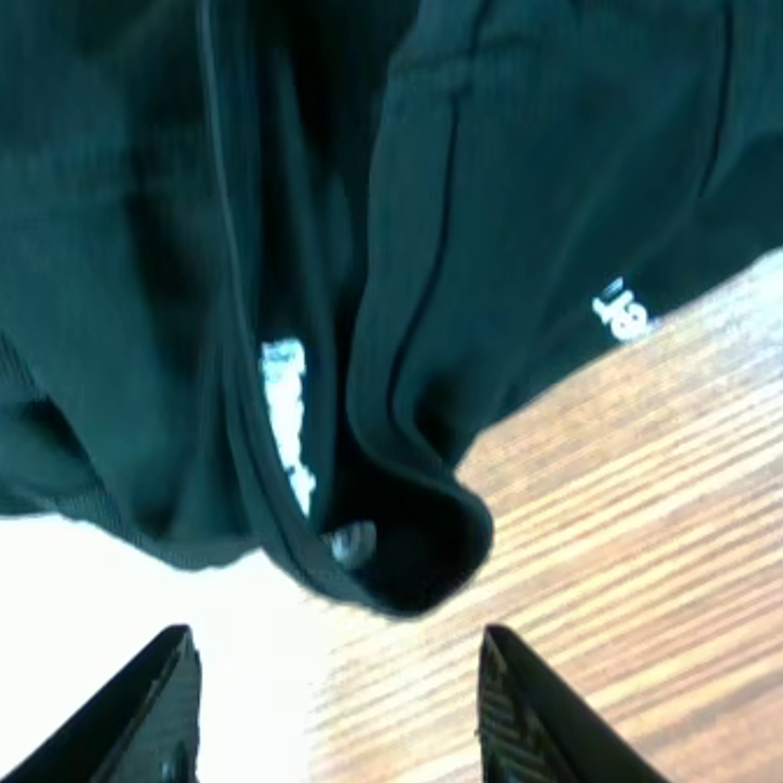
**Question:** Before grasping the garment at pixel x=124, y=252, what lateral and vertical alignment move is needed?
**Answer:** 1.6 in to the left and 1.3 in up should do it.

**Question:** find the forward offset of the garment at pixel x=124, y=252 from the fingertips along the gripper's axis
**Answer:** Looks like 2.6 in.

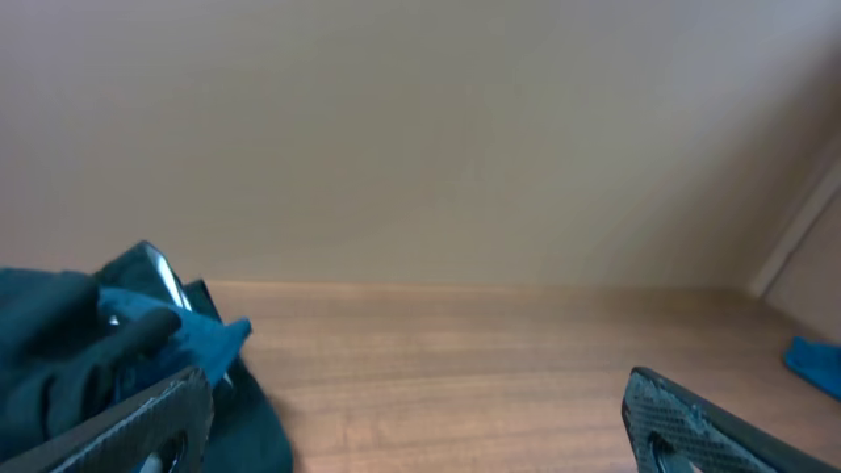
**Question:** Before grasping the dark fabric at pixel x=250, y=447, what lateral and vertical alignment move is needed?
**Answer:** 5.9 in to the left and 10.2 in down should do it.

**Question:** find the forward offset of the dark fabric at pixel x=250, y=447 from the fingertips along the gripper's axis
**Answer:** Looks like 7.2 in.

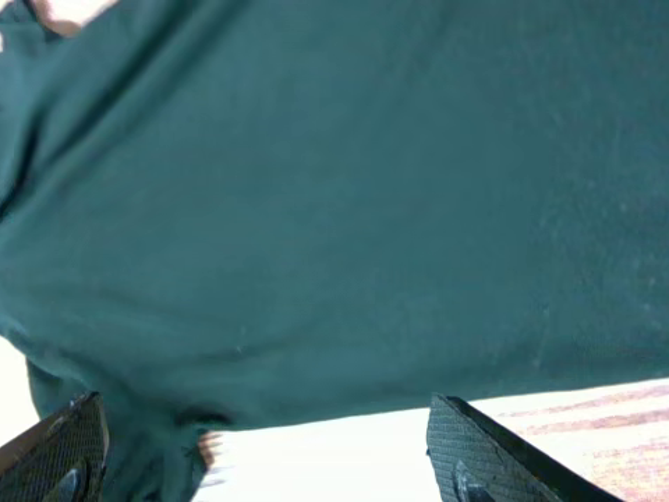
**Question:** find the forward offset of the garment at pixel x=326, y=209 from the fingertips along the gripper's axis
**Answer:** Looks like 8.4 in.

